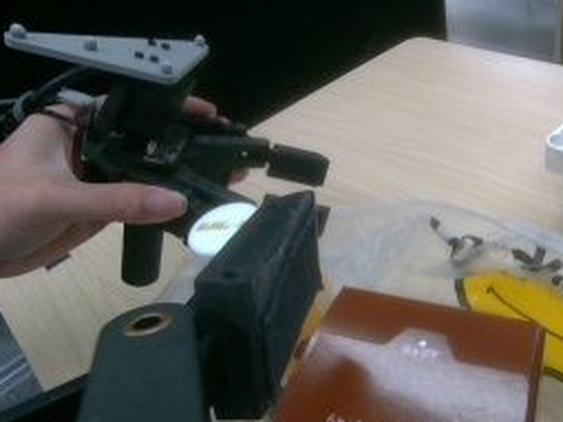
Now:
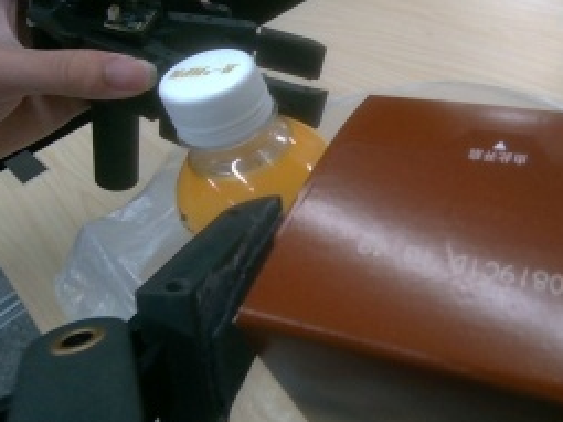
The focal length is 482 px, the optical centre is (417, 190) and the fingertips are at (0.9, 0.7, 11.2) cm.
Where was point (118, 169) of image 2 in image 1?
[142, 269]
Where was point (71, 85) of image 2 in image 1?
[116, 213]
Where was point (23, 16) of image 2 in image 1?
[77, 151]
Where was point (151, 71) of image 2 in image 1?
[182, 202]
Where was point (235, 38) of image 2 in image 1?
[250, 154]
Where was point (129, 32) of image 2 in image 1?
[164, 163]
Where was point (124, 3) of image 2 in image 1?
[161, 138]
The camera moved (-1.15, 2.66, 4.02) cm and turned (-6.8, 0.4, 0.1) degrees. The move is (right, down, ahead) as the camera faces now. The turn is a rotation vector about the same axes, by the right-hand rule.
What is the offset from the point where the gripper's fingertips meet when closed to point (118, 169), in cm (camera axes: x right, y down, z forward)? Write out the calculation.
Same point in image 1: (142, 269)
Lens distortion: small
Without the rotation = (142, 269) rotated by (6.8, -0.4, -0.1) degrees = (141, 212)
Parallax in y = 212 - 169 = 43 px
Pixels from centre = 212 - 190 = 22 px
Depth = (focal length * move down - pixels from centre * move ahead) / parallax = (482 * 2.66 - 22 * 4.02) / 43 = (1282.12 - 88.44) / 43 = 1193.68 / 43 = 27.8 cm
Right of the camera ≈ -17.5 cm
Down from the camera ≈ -1.3 cm
Offset = (right, down, depth) - fingertips = (-17.5, -1.3, 27.8) - (0.9, 0.7, 11.2) = (-18.4, -2.0, 16.6) cm
Between the fingers? no
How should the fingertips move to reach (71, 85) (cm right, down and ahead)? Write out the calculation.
Same point in image 1: (116, 213)
Lens distortion: small
Without the rotation = (116, 213) rotated by (6.8, -0.4, -0.1) degrees = (111, 156)
Parallax in y = 156 - 85 = 71 px
Pixels from centre = 156 - 190 = -34 px
Depth = (focal length * move down - pixels from centre * move ahead) / parallax = (482 * 2.66 - (-34) * 4.02) / 71 = (1282.12 - (-136.68)) / 71 = 1418.8 / 71 = 20.0 cm
Right of the camera = (x - centre x) * depth / focal length = (71 - 417) * 20.0 / 482 = -14.4 cm
Down from the camera = (y - centre y) * depth / focal length = (85 - 190) * 20.0 / 482 = -4.4 cm
Offset = (right, down, depth) - fingertips = (-14.4, -4.4, 20.0) - (0.9, 0.7, 11.2) = (-15.3, -5.1, 8.8) cm
Between the fingers? no
